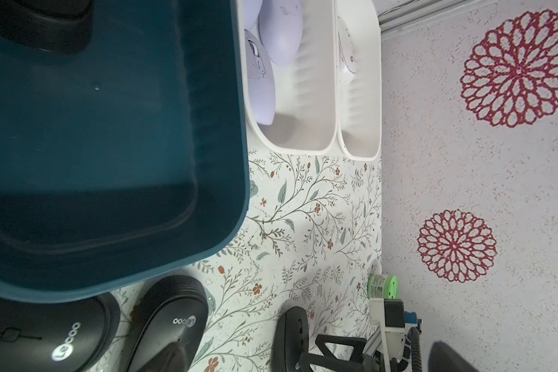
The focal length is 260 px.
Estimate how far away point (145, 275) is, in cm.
16.0
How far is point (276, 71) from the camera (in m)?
0.323
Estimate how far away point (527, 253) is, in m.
0.570
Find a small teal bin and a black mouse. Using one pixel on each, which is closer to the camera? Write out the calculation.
Small teal bin: pixel (104, 175), depth ≈ 19.1 cm
Black mouse: pixel (171, 317), depth ≈ 21.6 cm
Compare the depths: 19.1 < 21.6
Answer: small teal bin
